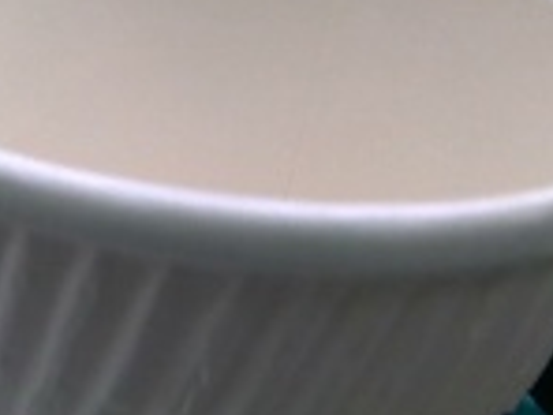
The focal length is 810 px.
Depth to the cup seen at (x=214, y=282), please. (Unit: centimeters)
=> 4.8 cm
How far is the spot at pixel (x=69, y=114) from where the picture was taken in centimeters?
=> 10.1 cm
Please tell me the depth of the spot at pixel (x=102, y=28) as seen from the camera. (Unit: centimeters)
=> 10.0 cm
What's the depth to the spot at pixel (x=65, y=84) in centimeters?
=> 9.9 cm
camera to the spot at pixel (x=181, y=91) distance pls
(Unit: centimeters)
=> 10.4 cm
Say how much deeper the spot at pixel (x=84, y=151) sits than the spot at pixel (x=155, y=297). (Unit: centimeters)
=> 5.4 cm
Looking at this photo, what's the depth of the spot at pixel (x=405, y=1) in centimeters?
=> 10.0 cm
